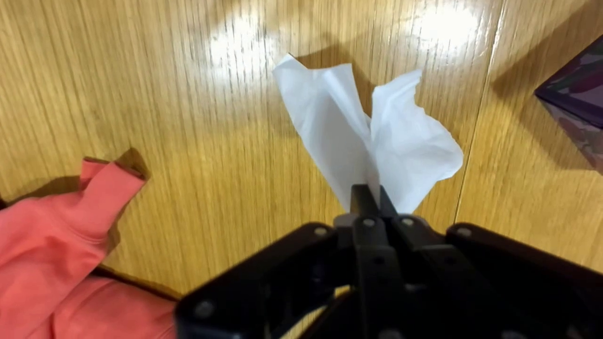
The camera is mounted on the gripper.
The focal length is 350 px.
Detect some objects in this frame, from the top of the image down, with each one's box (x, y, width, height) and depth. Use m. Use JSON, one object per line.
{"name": "purple tissue box", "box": [535, 36, 68, 138], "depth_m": 0.257}
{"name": "red cloth garment", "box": [0, 160, 175, 179], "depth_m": 0.332}

